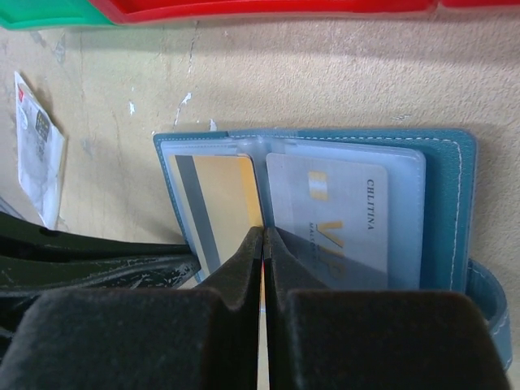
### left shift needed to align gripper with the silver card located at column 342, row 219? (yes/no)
No.

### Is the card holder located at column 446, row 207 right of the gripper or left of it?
Hmm, right.

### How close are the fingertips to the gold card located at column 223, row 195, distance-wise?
The fingertips are 3 centimeters from the gold card located at column 223, row 195.

